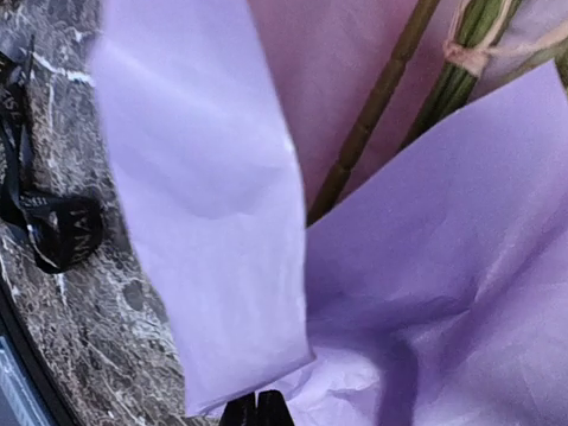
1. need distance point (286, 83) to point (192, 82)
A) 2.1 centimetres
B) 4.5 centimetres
B
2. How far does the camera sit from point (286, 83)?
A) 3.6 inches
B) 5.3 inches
B
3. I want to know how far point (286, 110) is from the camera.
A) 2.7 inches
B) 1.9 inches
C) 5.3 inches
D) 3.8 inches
C
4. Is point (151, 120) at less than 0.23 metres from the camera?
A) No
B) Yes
B
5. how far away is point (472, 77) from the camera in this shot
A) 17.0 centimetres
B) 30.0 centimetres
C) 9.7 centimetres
C
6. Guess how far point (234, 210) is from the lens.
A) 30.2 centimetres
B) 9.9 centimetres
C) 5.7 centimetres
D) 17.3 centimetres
B
